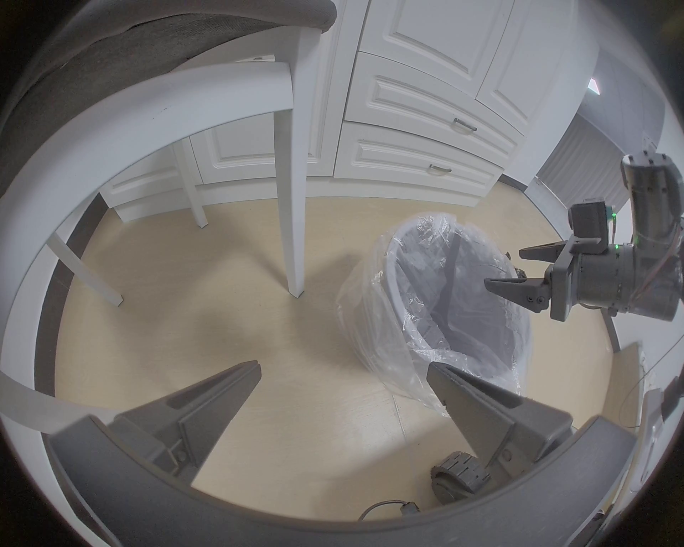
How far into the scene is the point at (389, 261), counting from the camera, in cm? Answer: Approximately 18.6 centimeters.
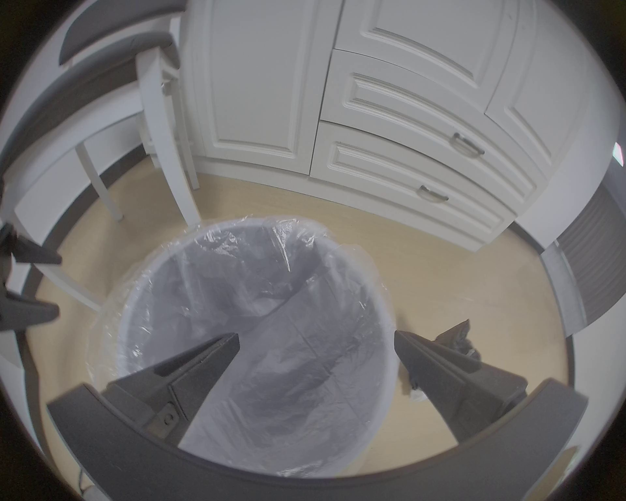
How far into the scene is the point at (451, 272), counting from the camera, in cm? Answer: Approximately 50.4 centimeters.
